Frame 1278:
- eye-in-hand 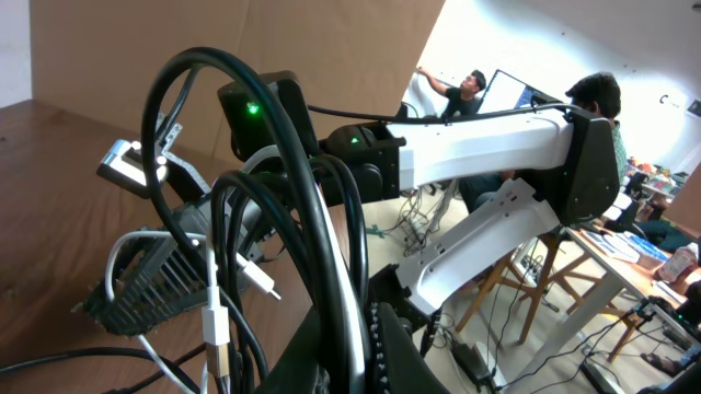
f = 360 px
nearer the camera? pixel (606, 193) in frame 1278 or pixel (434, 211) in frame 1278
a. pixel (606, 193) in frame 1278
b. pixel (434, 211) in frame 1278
a. pixel (606, 193) in frame 1278
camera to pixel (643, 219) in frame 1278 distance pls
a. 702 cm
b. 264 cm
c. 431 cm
b. 264 cm
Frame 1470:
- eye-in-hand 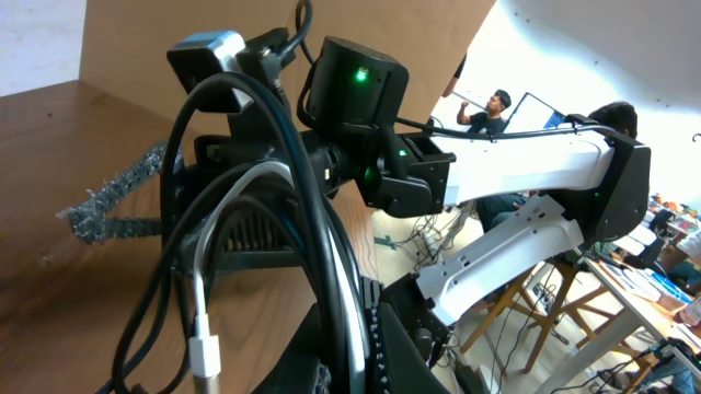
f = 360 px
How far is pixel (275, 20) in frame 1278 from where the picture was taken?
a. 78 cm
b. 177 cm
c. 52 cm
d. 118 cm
a. 78 cm
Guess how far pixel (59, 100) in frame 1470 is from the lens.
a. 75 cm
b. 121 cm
a. 75 cm
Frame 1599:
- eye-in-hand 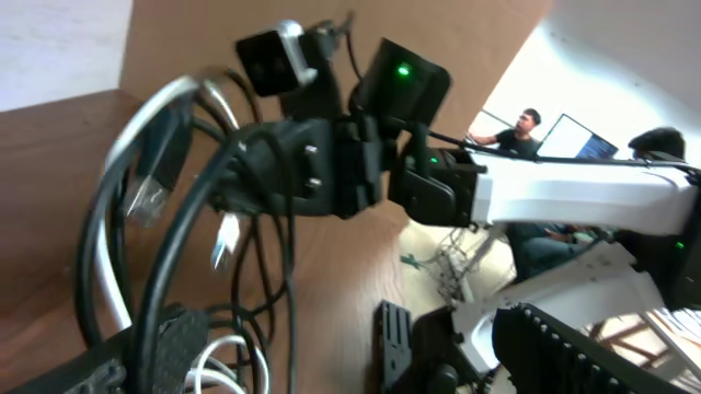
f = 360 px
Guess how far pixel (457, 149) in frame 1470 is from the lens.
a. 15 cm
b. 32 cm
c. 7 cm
b. 32 cm
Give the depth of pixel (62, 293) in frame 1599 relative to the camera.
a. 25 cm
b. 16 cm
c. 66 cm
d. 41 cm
d. 41 cm
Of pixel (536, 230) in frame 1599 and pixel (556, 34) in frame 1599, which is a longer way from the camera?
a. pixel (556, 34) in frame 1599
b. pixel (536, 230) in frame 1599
a. pixel (556, 34) in frame 1599
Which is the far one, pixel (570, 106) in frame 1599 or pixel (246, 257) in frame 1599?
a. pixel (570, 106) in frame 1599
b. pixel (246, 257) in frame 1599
a. pixel (570, 106) in frame 1599
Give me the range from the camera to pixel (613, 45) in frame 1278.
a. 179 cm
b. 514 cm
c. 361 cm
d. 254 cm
c. 361 cm
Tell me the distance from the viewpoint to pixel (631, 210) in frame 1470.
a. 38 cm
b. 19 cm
a. 38 cm
